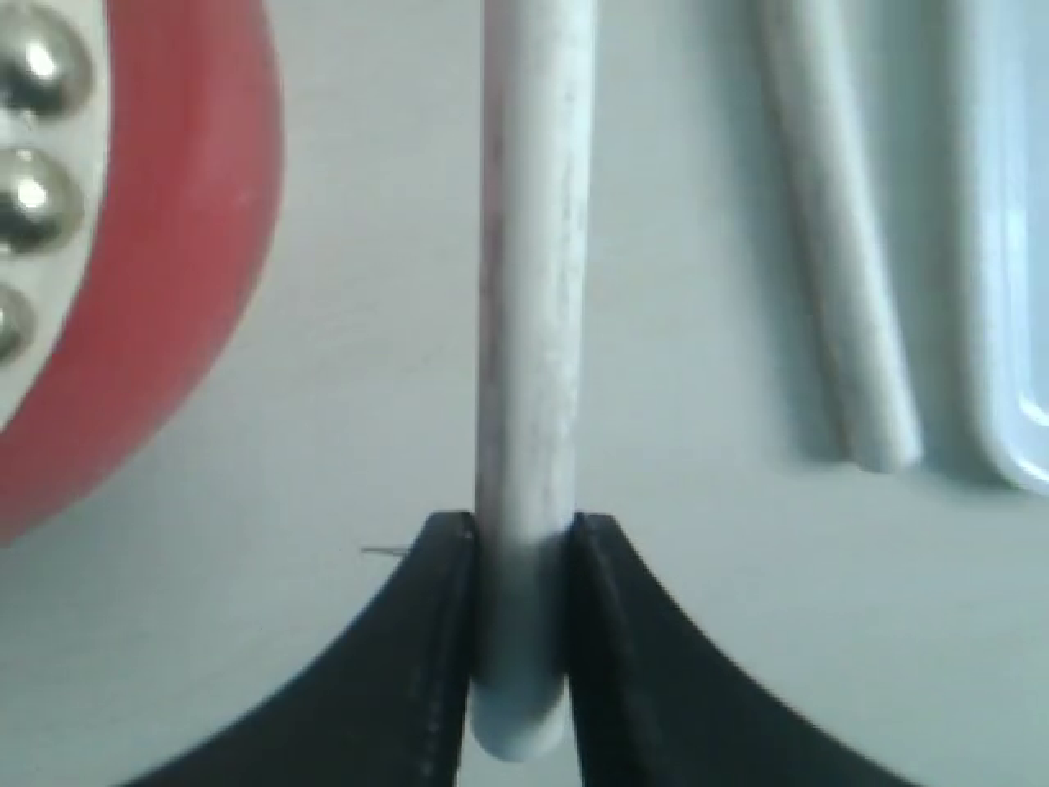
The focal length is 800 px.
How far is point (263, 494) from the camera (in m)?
0.181
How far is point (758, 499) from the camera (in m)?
0.197
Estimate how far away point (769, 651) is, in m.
0.204
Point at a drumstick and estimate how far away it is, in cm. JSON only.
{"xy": [807, 36], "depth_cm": 17.1}
